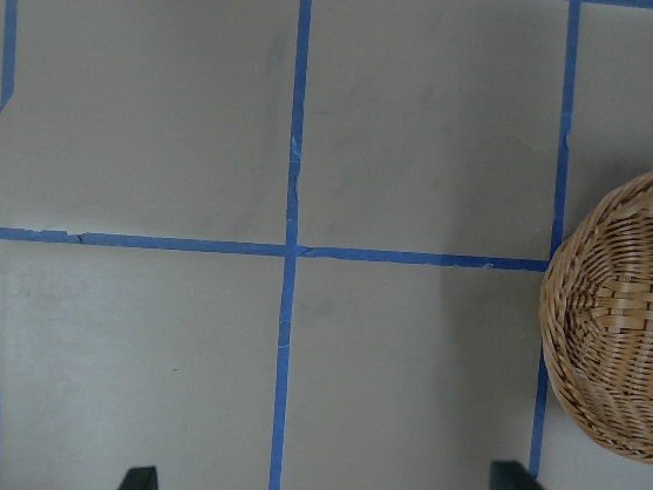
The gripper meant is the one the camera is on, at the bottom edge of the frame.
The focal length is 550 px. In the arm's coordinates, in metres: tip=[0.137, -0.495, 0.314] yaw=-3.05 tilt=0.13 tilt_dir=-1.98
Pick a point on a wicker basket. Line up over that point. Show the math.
Wicker basket: at (597, 288)
Going straight down, the gripper lands at: (274, 346)
Offset right in the picture ≈ 0.283 m
Offset up in the picture ≈ 0.043 m
Picture right, in the arm's axes = (cos(yaw), sin(yaw)) = (cos(-3.05), sin(-3.05)) = (-0.996, -0.091)
Picture up, in the arm's axes = (-sin(yaw), cos(yaw)) = (0.091, -0.996)
Move = offset right × picture right + offset up × picture up = 0.283 × (-0.996, -0.091) + 0.043 × (0.091, -0.996) = (-0.278, -0.069) m
Goal = tip + move = (0.137, -0.495) + (-0.278, -0.069) = (-0.141, -0.564) m
Length of the move = √((-0.278)² + (-0.069)²) = 0.286 m
Lined up already (within 0.02 m)? 0.286 ≥ 0.02, so no
